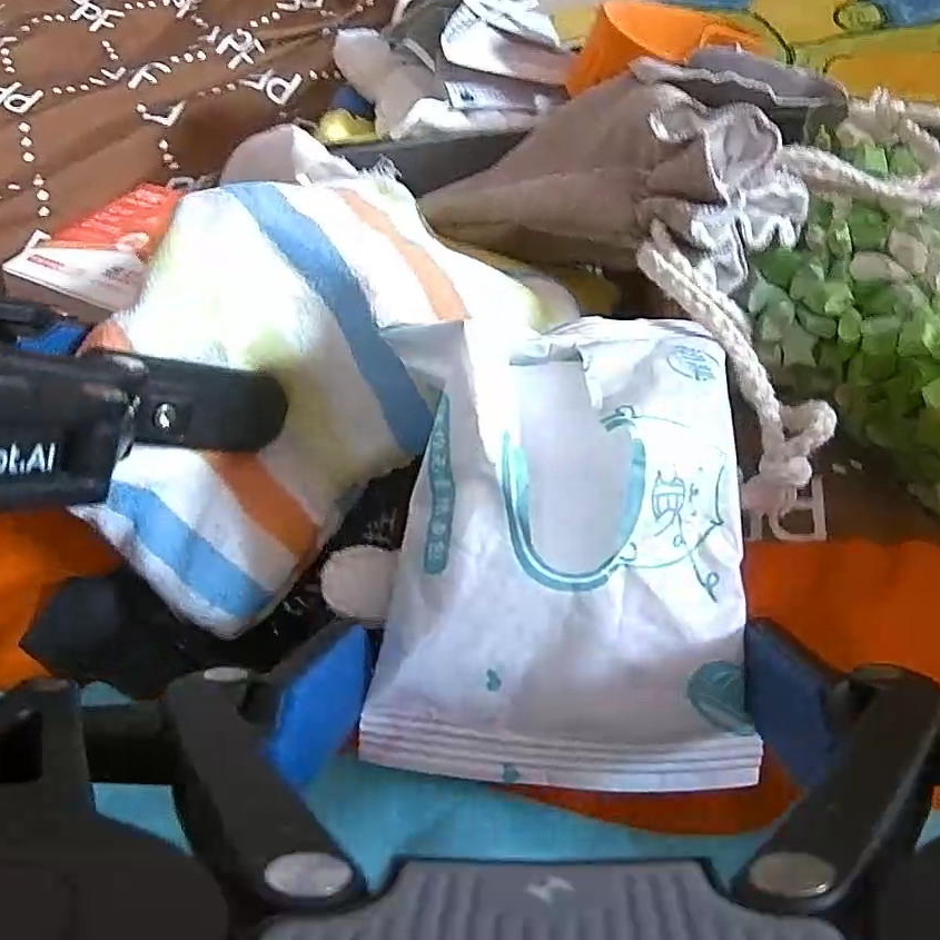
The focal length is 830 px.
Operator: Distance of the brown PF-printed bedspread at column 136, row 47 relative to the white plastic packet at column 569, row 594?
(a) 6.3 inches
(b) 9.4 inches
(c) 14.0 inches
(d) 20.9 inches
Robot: d
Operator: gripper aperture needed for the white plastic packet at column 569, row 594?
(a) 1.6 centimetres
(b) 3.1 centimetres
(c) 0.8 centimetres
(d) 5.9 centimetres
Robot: d
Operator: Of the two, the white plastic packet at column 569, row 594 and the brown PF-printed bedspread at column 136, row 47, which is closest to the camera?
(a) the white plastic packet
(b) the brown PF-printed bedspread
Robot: a
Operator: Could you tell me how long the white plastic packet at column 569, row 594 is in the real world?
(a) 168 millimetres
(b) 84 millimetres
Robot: b
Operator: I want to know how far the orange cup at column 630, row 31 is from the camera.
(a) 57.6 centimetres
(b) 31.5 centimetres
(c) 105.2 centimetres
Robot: b
